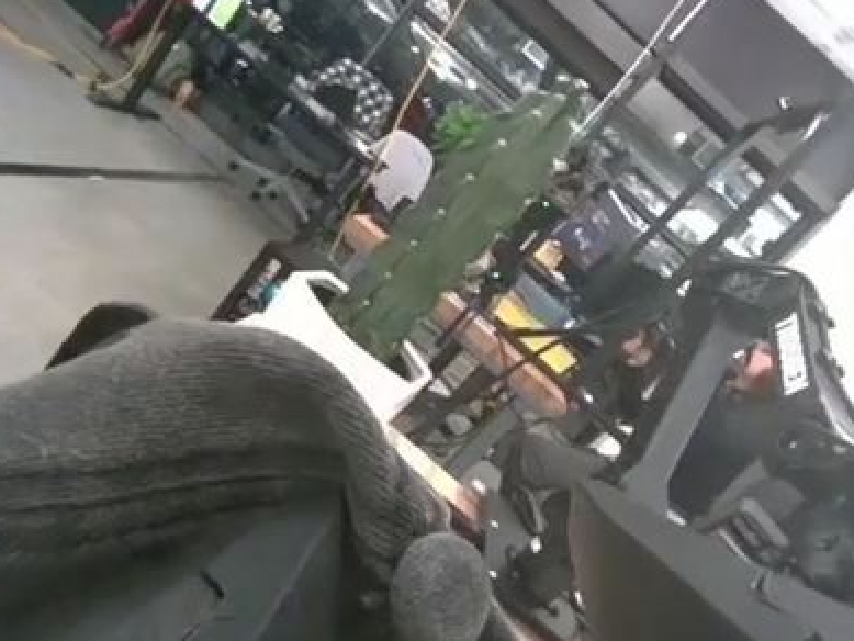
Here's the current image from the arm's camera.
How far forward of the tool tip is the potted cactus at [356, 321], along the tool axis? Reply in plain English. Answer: Roughly 17.3 inches ahead of the tips.
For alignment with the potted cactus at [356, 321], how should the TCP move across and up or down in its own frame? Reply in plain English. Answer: It's 1.7 inches to the left and 3.2 inches down.
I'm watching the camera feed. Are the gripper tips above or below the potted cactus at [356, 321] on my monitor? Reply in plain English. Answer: In the shot, the gripper tips are below the potted cactus at [356, 321].
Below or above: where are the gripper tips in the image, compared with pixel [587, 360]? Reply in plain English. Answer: The gripper tips appear below pixel [587, 360] in the image.
